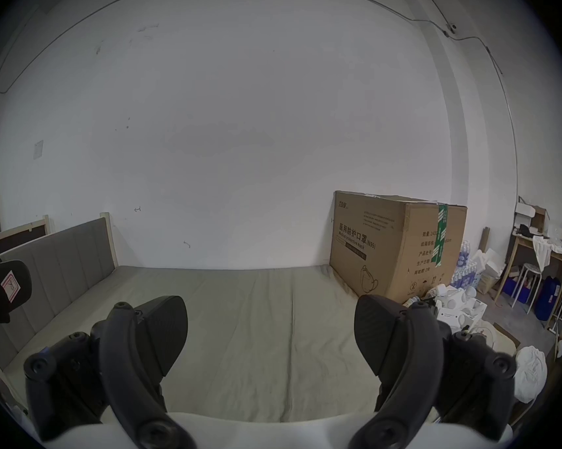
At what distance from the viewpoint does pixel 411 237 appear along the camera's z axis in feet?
1.959

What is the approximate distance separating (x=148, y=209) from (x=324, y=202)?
3.634ft

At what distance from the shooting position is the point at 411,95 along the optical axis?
3.428 feet

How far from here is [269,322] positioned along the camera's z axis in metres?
0.673

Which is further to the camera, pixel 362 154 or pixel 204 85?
pixel 362 154

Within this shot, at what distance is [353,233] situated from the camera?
94.2 centimetres

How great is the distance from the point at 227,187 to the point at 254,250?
1.358 feet

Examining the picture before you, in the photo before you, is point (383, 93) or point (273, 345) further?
point (383, 93)

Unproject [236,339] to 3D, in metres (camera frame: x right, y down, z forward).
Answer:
(-0.151, 0.408, 0.569)

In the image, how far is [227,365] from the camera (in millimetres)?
452

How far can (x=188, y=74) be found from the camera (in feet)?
2.644

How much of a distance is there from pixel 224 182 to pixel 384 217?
0.838 meters

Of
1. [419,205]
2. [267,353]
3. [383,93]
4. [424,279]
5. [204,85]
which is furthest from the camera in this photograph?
[383,93]

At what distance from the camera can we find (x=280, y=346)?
552 millimetres

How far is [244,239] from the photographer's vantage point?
1.104 meters

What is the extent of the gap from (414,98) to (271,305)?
6.006ft

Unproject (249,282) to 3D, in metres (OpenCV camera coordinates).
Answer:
(-0.168, 0.318, 0.974)

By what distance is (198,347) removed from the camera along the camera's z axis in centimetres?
50.1

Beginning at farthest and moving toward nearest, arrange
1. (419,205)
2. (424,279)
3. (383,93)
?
(383,93) → (424,279) → (419,205)

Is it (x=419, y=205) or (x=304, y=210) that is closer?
(x=419, y=205)

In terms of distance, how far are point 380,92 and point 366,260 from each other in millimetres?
1194

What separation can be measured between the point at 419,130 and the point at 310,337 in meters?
1.643

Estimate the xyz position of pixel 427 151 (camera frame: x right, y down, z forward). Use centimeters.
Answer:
(125.5, -59.3, 118.6)
